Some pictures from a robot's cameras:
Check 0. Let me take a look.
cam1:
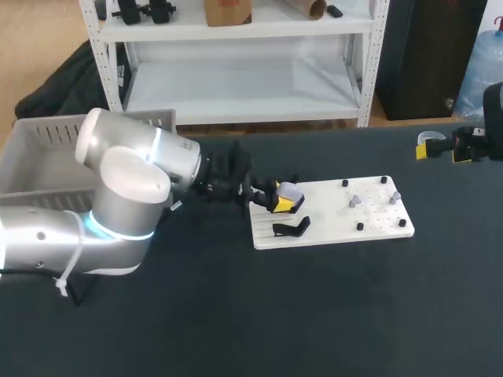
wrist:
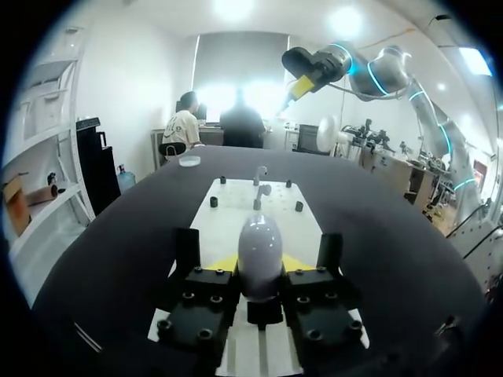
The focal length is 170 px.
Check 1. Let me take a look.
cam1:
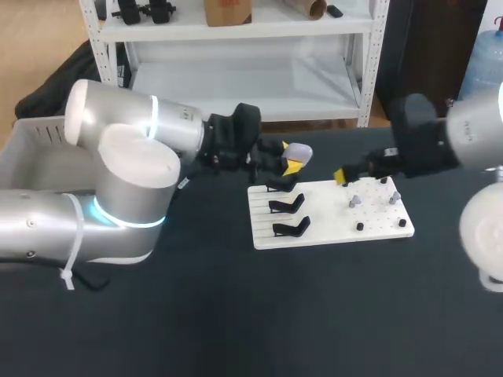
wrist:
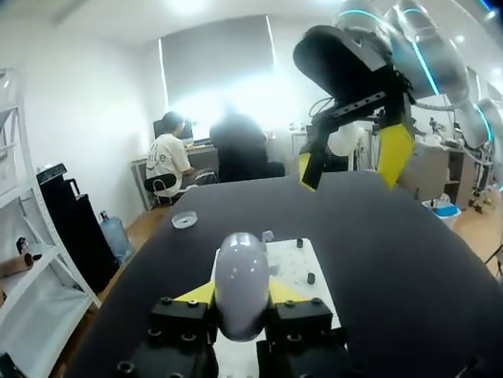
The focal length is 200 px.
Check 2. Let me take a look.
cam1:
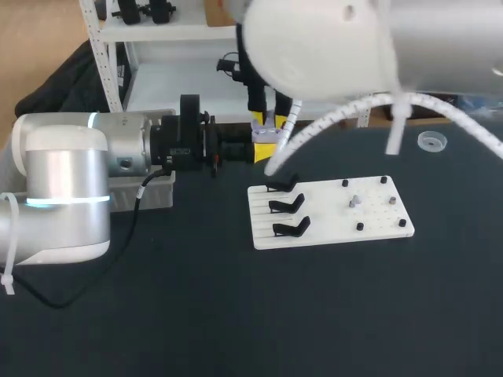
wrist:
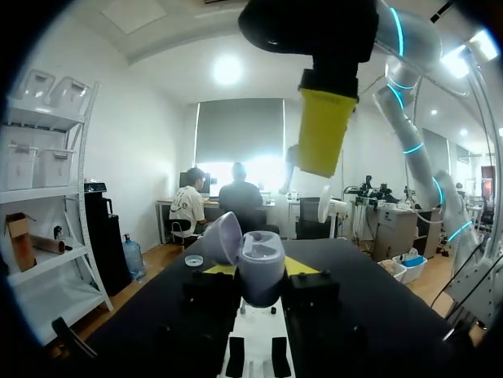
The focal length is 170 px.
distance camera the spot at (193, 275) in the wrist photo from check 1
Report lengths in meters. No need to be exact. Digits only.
0.3

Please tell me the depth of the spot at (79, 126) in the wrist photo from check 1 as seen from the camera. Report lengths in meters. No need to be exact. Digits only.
1.4

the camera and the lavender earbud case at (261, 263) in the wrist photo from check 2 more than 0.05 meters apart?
Yes

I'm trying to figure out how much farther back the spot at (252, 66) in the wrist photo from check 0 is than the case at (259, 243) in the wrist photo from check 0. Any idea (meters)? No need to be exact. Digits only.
2.0

